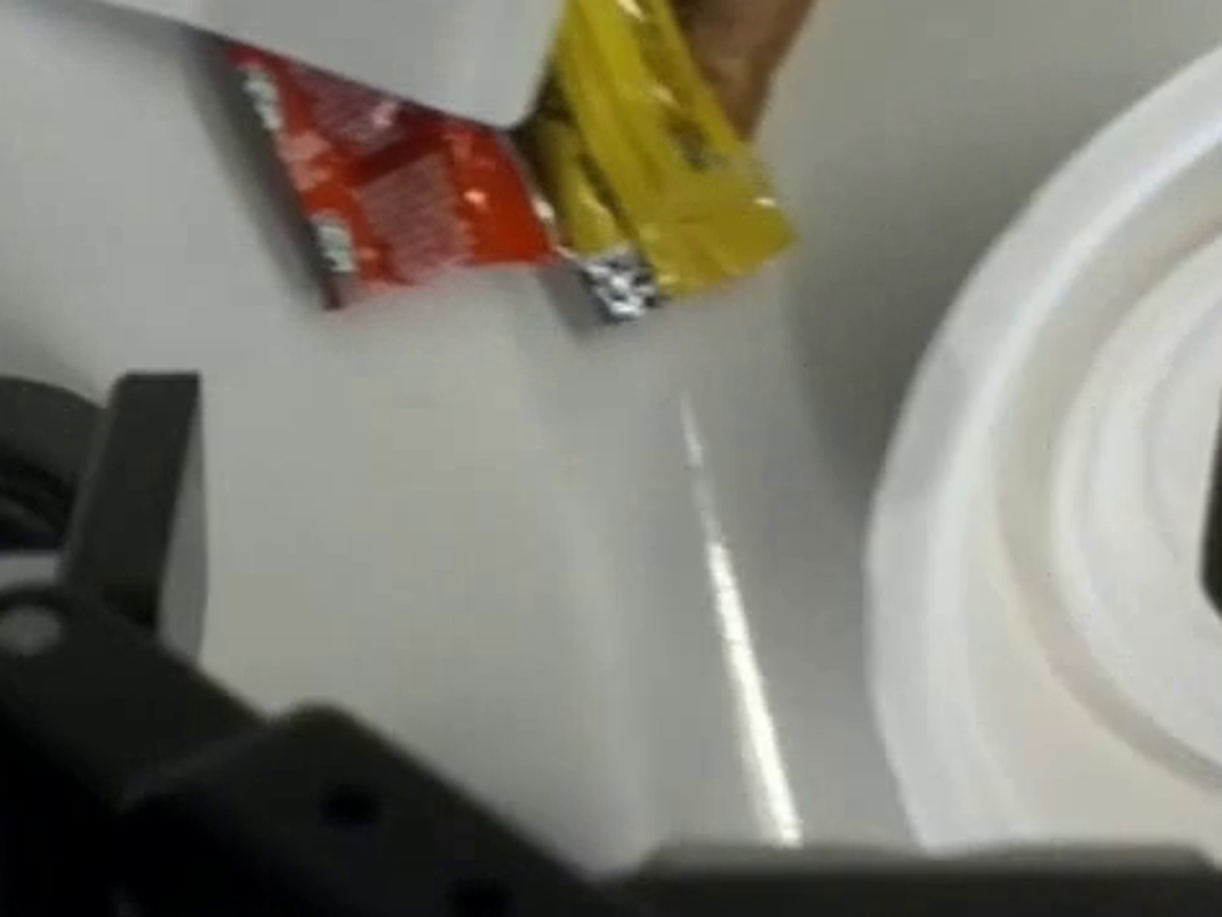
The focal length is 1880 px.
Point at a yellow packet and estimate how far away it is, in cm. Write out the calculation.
Position in the image: (653, 178)
Opposite edges: (528, 153), (696, 64)
Apparent size = √((696 − 528)² + (153 − 64)²) = 190 px
True size ≈ 2.6 cm
Distance = focal length × true size ÷ apparent size = 1880 × 2.6 ÷ 190 = 25.7 cm
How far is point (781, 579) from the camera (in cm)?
28.2
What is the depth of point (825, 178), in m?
0.267
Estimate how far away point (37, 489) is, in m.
0.247
